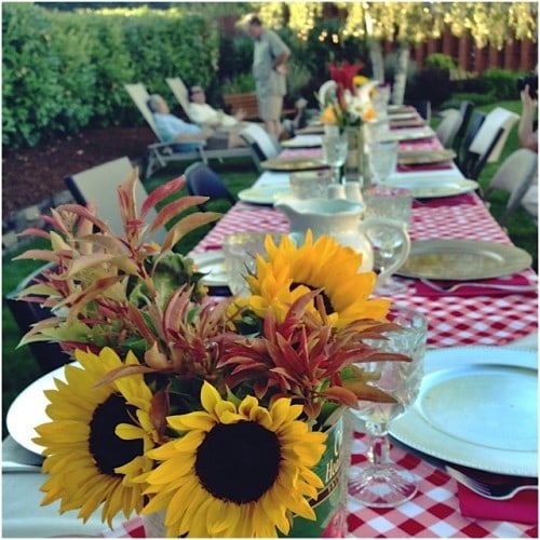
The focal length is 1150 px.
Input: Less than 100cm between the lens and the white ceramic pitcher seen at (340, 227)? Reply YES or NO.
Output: NO
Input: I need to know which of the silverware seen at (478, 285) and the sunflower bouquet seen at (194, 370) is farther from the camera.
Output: the silverware
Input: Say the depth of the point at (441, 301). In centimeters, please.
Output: 178.5cm
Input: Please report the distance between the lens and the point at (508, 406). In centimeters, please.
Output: 142.8cm
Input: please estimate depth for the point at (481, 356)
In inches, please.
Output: 60.4in
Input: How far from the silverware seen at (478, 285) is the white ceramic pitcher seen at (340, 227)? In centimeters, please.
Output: 33.0cm
